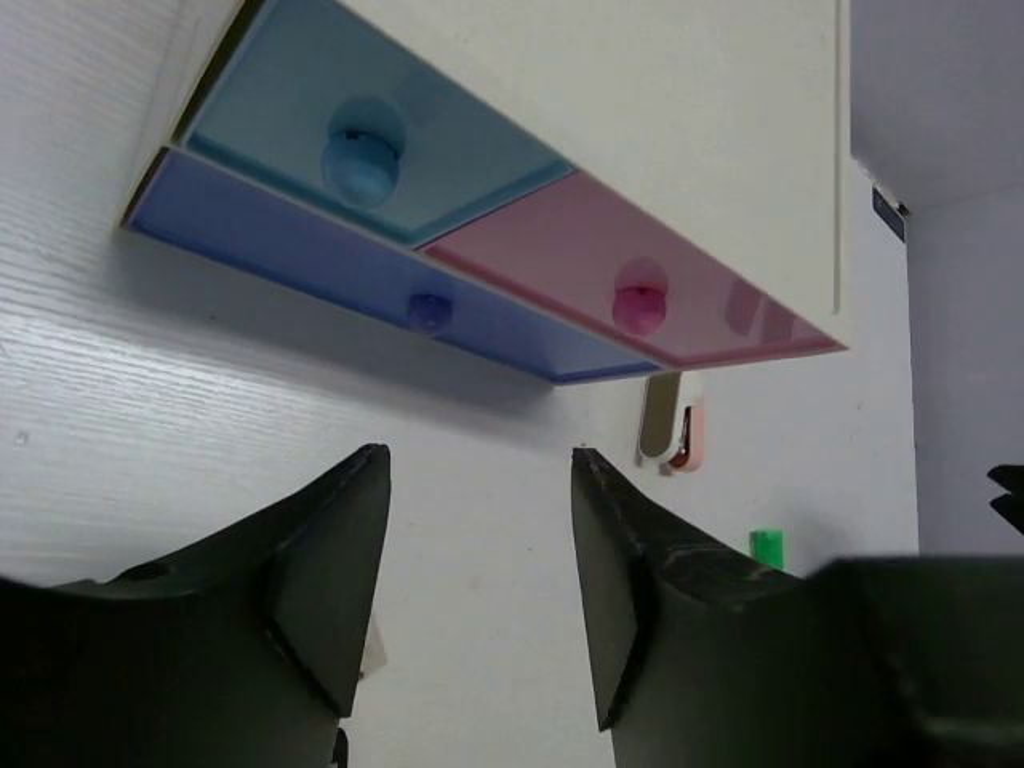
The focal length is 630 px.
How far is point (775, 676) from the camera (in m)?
0.046
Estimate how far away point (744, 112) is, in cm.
21.1
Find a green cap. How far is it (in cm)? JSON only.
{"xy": [765, 543], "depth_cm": 47.9}
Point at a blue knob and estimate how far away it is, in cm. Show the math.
Position in the image: (360, 160)
Edges: (322, 170), (399, 170)
Size in pixels = 399 − 322 = 77 px
Actual size ≈ 1.9 cm
Depth = focal length × actual size ÷ size in pixels = 630 × 1.9 ÷ 77 = 15.5 cm
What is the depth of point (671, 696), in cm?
6.5
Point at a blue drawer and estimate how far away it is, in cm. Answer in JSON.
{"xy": [311, 80], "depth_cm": 13.7}
